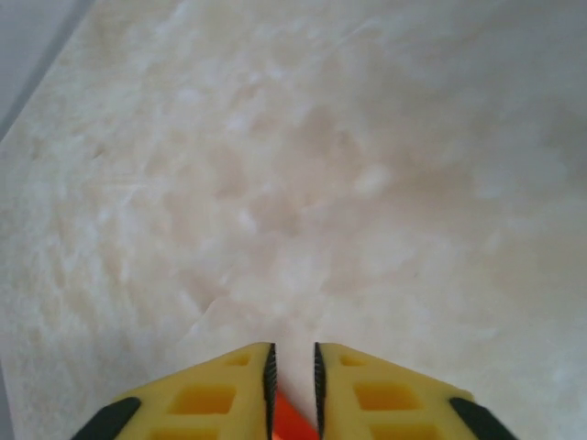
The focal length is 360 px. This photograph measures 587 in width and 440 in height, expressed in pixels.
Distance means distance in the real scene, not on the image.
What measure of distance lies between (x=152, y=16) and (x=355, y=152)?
184mm

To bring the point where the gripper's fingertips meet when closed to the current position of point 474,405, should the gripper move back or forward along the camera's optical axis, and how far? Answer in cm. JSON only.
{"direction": "back", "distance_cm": 3.2}

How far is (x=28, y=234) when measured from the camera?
1.480 ft

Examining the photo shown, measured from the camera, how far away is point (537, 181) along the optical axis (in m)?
0.122

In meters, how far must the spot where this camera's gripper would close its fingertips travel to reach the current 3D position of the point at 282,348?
0.116

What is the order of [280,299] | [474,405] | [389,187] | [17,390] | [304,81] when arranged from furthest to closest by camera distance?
[17,390], [280,299], [304,81], [389,187], [474,405]

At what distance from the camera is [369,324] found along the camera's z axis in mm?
168

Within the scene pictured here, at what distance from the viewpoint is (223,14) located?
0.203m

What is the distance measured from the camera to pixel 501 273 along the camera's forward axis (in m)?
0.132

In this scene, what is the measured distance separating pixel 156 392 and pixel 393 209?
117 millimetres

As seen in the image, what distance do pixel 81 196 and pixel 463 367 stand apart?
34.9cm

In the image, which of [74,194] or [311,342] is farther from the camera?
[74,194]

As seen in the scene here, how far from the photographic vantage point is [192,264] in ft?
0.809

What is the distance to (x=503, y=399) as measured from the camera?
0.136 metres

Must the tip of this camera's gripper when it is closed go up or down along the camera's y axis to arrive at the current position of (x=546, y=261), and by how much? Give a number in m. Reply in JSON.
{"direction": "up", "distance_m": 0.022}

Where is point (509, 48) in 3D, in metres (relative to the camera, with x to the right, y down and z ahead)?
(0.074, -0.060, 0.122)

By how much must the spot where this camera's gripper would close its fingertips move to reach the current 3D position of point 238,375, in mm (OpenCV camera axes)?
(-12, -5, -21)

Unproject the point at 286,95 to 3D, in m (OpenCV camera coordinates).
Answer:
(-0.004, -0.065, 0.182)

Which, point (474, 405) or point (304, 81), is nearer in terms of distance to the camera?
point (474, 405)

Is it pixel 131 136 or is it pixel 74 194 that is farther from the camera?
pixel 74 194

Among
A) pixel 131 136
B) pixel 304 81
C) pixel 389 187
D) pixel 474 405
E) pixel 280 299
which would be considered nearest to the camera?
pixel 474 405

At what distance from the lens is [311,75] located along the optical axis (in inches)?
6.77

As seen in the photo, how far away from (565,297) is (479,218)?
0.123 ft

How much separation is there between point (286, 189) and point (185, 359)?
0.159 meters

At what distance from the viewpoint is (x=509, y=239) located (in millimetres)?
129

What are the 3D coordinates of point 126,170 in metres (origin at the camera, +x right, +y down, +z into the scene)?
(-0.134, -0.043, 0.288)

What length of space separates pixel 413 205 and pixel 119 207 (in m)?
0.247
